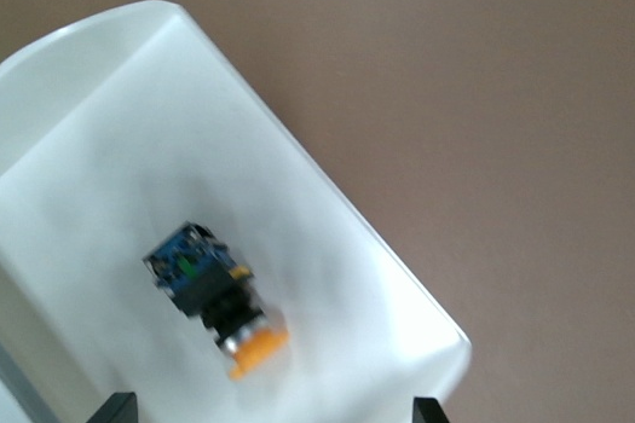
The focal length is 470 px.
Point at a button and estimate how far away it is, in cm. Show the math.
Position in the image: (214, 296)
Endpoints: (169, 235), (267, 357)
Apparent span = sqrt((267 - 169)^2 + (357 - 235)^2) = 156 px
Physical span ≈ 8.4 cm
Depth = focal length * physical span / apparent span = 470 * 8.4 / 156 = 25.3 cm
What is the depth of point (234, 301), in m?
0.247
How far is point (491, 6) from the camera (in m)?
0.417
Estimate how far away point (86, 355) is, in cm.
28.8
